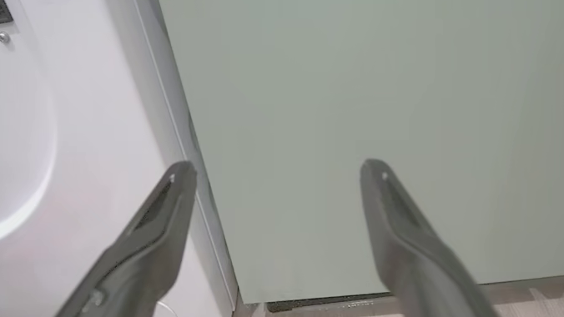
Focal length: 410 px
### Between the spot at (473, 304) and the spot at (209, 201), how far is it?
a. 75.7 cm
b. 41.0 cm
b

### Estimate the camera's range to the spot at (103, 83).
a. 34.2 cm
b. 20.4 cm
a

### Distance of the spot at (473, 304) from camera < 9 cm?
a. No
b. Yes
b

